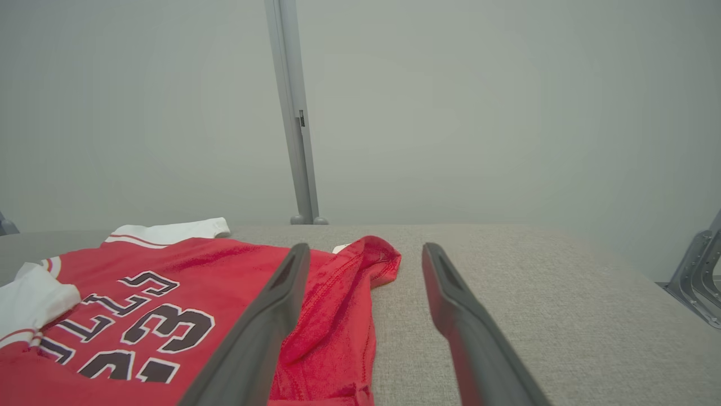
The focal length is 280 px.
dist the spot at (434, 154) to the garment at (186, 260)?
0.538 meters

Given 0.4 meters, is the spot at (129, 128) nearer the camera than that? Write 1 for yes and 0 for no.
0

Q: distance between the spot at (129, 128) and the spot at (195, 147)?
0.172 meters

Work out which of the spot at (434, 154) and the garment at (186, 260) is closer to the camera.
the garment at (186, 260)

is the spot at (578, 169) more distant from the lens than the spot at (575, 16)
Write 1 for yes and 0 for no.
1

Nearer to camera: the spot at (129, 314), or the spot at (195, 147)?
the spot at (129, 314)

